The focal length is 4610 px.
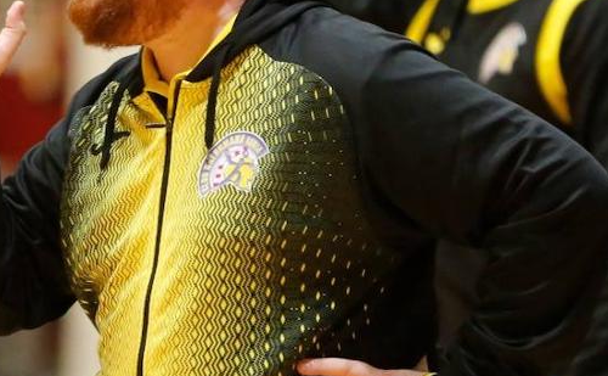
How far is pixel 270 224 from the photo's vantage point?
5.88m

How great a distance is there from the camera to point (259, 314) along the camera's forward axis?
19.4ft

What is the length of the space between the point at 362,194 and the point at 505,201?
0.21m

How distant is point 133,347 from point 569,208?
0.65m

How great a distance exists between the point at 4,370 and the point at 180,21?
19259 millimetres

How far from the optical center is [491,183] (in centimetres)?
581

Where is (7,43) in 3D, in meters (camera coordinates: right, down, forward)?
(-0.39, -0.19, 6.10)

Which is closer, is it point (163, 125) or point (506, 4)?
point (163, 125)

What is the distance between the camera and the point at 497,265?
5.87 m

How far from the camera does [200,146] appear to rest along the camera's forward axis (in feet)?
19.8

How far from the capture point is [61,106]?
27.1 meters

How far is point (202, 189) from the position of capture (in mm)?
5967

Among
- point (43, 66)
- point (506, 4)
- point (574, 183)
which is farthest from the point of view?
point (43, 66)

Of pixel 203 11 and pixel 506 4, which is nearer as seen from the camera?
pixel 203 11

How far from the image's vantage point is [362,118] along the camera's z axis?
5.90 metres

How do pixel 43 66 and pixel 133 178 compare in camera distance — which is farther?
pixel 43 66

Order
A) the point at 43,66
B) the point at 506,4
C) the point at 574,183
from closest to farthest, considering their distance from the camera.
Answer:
the point at 574,183 < the point at 506,4 < the point at 43,66

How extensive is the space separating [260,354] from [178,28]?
0.53 metres

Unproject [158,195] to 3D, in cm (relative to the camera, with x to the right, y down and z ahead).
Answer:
(-19, 1, 610)

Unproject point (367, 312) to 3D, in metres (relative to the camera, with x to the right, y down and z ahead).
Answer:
(0.08, 0.16, 6.02)

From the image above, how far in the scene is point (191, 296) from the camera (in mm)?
5936

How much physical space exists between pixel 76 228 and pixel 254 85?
0.49 metres

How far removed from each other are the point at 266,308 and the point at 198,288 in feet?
0.30
